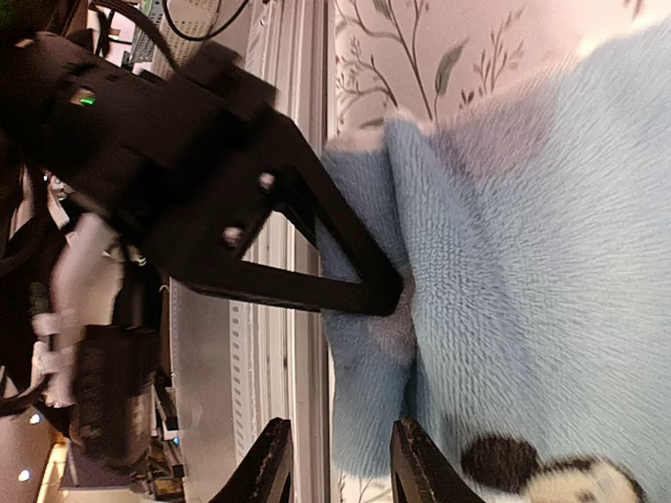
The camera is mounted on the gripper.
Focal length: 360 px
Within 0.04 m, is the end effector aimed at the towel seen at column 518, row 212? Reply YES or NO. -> NO.
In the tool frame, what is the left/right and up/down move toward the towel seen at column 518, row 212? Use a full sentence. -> The alignment correction needed for the towel seen at column 518, row 212 in gripper coordinates is 0.053 m to the right and 0.056 m up.
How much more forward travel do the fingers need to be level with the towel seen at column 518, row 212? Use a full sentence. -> The approach depth from the fingertips to the towel seen at column 518, row 212 is about 0.030 m.
